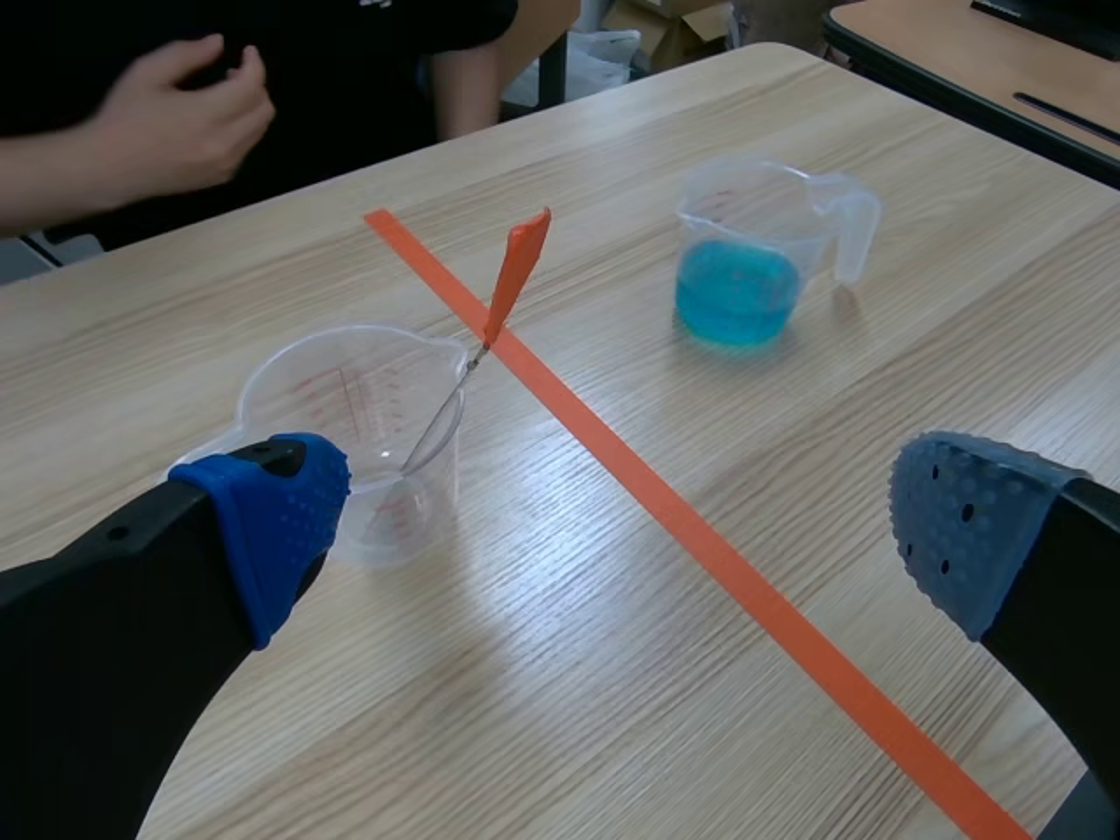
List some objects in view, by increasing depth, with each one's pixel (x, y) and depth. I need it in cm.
orange tape strip: [954, 791], 28.0 cm
clear plastic measuring cup: [371, 391], 33.0 cm
measuring cup with blue liquid: [756, 233], 45.7 cm
cardboard box: [700, 34], 207.4 cm
white plastic bag: [597, 62], 207.9 cm

